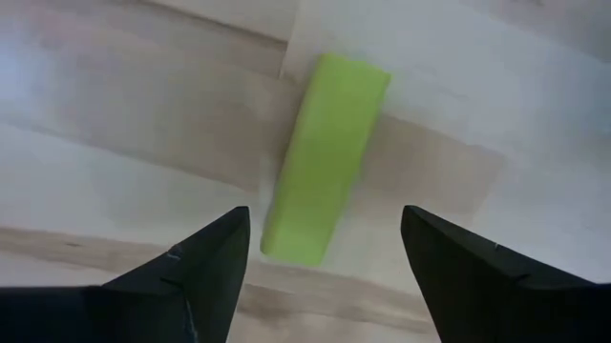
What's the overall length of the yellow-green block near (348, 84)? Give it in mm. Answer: 76 mm
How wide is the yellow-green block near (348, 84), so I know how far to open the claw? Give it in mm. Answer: 26 mm
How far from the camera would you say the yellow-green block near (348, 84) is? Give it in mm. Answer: 100 mm
